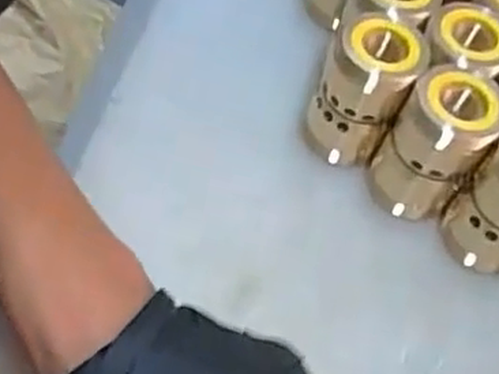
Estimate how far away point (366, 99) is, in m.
0.368
